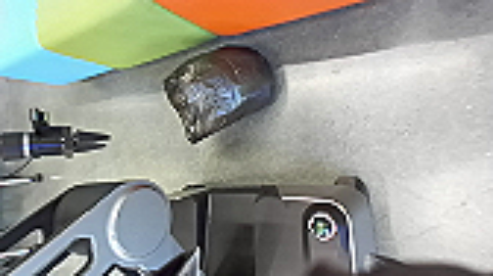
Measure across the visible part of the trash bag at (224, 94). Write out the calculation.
Real span ≈ 23.0 cm
Opposite edges: (203, 52), (236, 118)
Apparent span = sqrt((236 - 203)^2 + (118 - 52)^2) = 74 px
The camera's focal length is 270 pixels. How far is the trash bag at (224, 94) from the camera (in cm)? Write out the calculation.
Depth = focal length * real span / apparent span = 270 * 23.0 / 74 = 83.9 cm
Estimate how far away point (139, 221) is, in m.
0.380
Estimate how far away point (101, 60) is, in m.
1.118
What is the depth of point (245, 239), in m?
0.696
